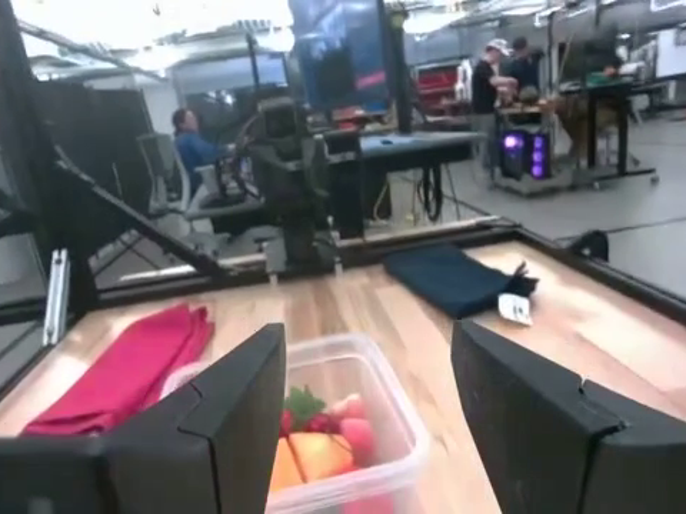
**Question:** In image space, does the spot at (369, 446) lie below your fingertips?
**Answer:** yes

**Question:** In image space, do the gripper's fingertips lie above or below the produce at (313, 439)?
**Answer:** above

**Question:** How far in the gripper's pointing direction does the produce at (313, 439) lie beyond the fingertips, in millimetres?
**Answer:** 160 millimetres

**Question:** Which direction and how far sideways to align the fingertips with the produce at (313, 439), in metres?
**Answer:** left: 0.020 metres

